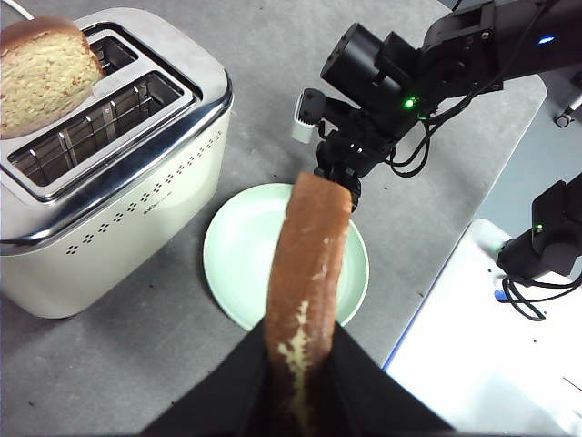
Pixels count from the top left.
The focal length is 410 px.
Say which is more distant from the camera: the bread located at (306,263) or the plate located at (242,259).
plate
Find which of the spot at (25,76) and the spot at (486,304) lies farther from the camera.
spot at (486,304)
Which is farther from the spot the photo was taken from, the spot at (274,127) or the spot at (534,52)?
spot at (274,127)
